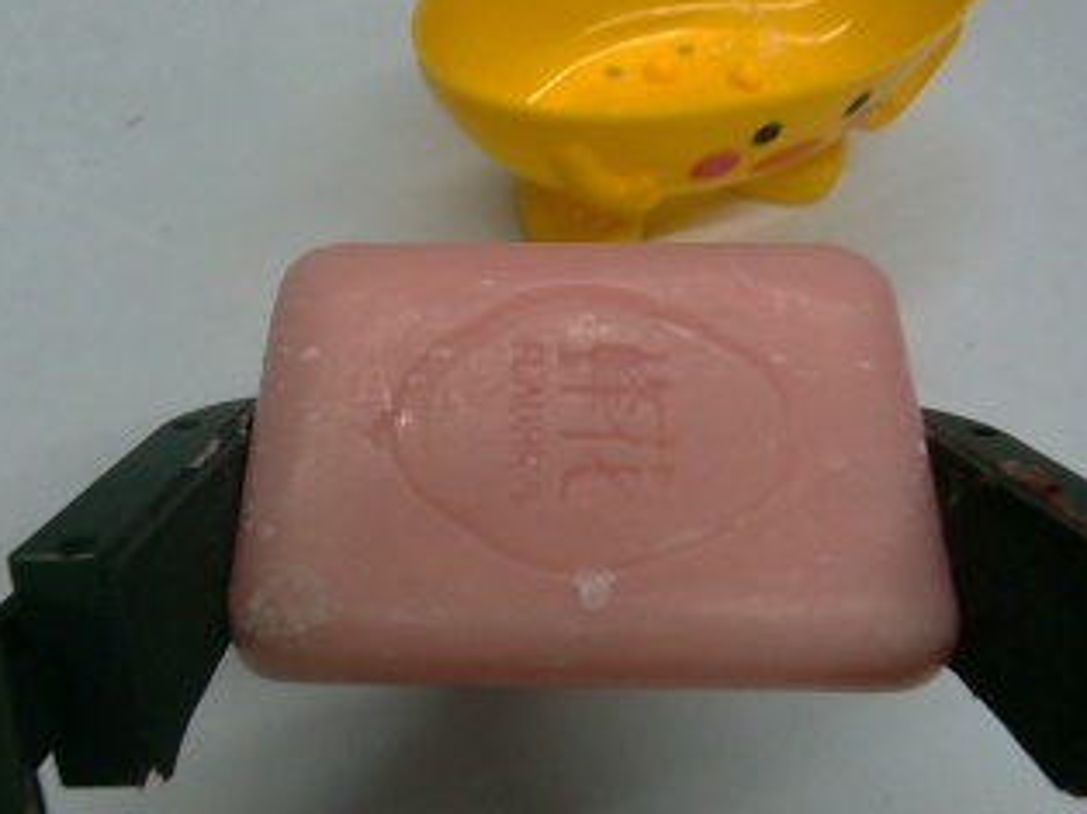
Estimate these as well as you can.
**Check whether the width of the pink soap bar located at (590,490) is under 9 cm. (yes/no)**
Yes

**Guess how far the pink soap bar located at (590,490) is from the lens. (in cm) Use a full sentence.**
The pink soap bar located at (590,490) has a depth from the camera of 8 cm.

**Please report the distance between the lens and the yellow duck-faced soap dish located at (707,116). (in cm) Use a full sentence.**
The yellow duck-faced soap dish located at (707,116) sits 13 cm from the camera.

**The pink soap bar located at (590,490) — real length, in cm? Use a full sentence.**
The estimate for the length of the pink soap bar located at (590,490) is 7 cm.

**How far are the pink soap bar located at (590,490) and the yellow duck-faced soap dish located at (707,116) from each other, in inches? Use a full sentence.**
A straight line from the pink soap bar located at (590,490) to the yellow duck-faced soap dish located at (707,116) would be 3 in long.

